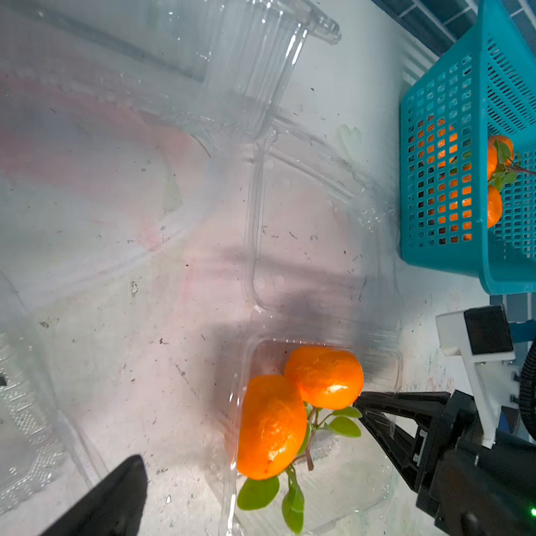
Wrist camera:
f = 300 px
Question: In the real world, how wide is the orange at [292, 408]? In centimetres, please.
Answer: 4.4 cm

